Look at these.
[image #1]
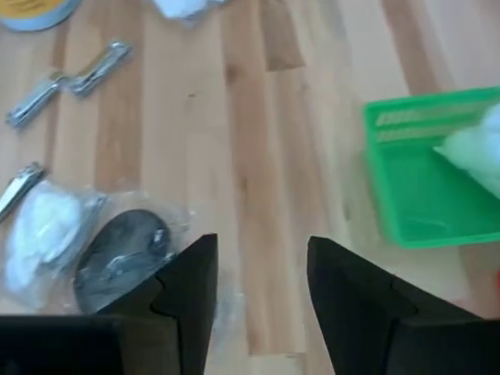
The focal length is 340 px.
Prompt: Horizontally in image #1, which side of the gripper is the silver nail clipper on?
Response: left

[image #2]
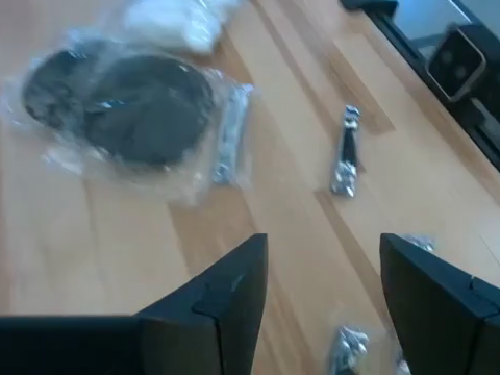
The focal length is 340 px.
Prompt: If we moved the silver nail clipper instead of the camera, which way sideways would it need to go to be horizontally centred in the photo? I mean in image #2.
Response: left

